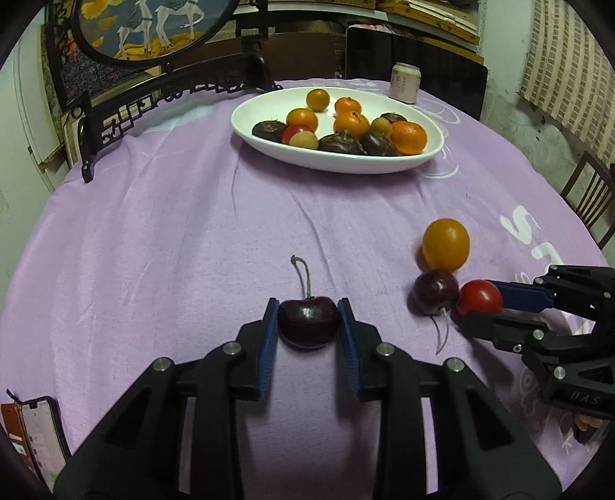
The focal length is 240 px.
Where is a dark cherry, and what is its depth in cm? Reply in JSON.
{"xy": [308, 322], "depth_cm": 10.4}
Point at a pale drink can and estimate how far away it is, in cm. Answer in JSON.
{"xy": [405, 82], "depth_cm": 38.0}
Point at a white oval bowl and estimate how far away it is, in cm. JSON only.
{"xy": [268, 146], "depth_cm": 18.3}
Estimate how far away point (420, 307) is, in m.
0.122
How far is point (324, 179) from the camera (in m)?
0.208
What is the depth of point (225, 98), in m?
0.398
